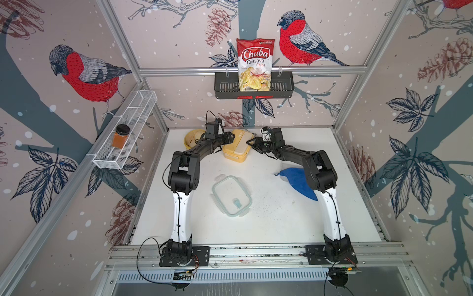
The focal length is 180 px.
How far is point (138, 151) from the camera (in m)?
0.980
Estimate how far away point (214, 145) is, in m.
0.837
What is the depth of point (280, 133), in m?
0.886
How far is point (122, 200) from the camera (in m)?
0.836
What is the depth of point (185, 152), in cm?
65.4
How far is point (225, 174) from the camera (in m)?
0.994
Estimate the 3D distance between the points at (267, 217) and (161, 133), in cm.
90.5
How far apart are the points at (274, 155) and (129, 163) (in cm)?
72.6
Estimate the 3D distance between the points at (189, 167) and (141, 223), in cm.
48.5
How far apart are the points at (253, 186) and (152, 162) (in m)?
0.645
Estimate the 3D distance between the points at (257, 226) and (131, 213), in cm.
63.5
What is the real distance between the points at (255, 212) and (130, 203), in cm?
62.5
